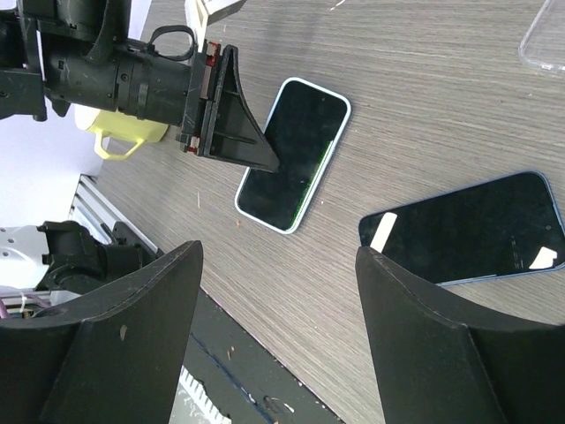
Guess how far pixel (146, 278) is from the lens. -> 99 millimetres
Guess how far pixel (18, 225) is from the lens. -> 691 millimetres
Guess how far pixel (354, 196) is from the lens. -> 332 millimetres
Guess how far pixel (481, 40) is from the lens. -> 276 millimetres
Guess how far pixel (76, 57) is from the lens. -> 254 millimetres
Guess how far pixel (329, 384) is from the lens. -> 328 millimetres
